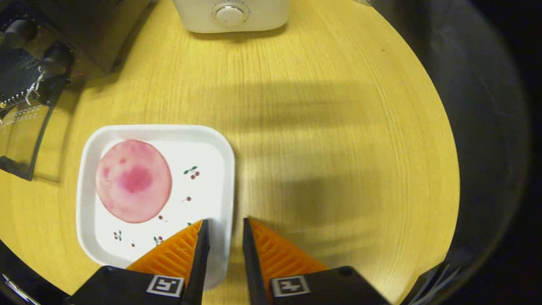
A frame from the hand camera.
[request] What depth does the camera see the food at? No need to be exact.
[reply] about 14 centimeters
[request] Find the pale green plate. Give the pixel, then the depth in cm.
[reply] This photo doesn't show any pale green plate.
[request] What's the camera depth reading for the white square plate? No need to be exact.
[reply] about 16 centimeters
